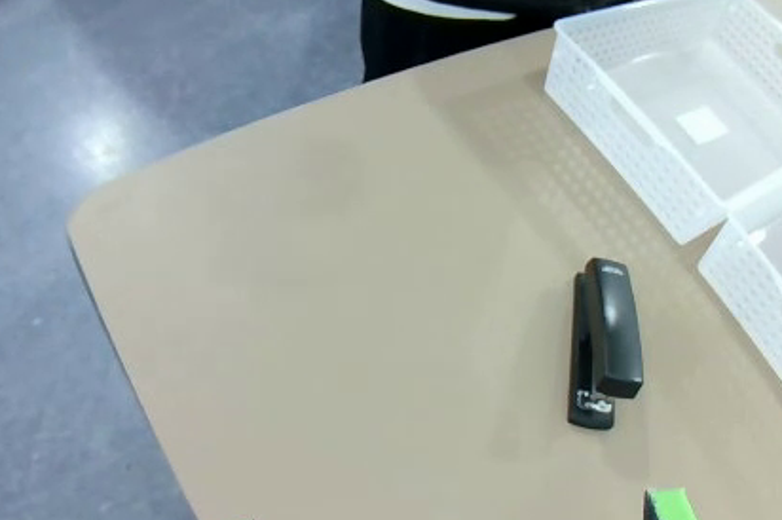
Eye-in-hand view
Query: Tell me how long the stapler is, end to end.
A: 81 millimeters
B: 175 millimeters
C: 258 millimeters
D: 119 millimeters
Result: D
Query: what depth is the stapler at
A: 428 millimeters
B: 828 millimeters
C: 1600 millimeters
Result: A
